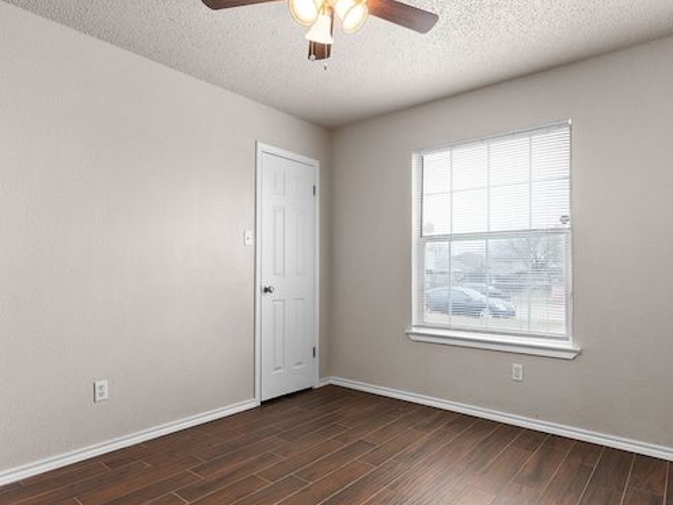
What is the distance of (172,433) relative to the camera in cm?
306

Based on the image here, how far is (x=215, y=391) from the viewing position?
3387mm

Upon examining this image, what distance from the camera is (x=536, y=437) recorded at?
2921 mm

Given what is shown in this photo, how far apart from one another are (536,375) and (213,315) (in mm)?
2452

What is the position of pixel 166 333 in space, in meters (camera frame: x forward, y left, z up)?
(3.10, 1.20, -0.57)

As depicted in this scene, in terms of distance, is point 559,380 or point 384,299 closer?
point 559,380

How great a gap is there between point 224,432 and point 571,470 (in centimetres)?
223

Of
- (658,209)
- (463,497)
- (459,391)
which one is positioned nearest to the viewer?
(463,497)

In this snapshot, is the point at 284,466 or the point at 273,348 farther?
the point at 273,348

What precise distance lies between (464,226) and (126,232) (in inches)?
99.5

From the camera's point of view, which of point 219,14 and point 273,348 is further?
point 273,348

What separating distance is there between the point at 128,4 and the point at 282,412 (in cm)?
294

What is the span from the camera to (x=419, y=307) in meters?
3.86

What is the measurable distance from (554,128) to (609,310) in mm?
1326

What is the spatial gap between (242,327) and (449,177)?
2.15m

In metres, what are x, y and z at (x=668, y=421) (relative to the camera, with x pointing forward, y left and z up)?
(2.58, -2.01, -1.02)

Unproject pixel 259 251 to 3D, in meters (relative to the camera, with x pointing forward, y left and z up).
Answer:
(3.76, 0.66, 0.00)

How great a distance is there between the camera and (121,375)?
9.33 ft

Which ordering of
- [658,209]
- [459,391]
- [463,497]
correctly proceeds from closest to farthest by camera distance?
[463,497]
[658,209]
[459,391]

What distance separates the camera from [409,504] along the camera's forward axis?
2097 mm

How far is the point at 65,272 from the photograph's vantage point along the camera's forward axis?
262cm

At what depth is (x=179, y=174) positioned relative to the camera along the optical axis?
10.6 ft

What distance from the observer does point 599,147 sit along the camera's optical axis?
2.89 metres
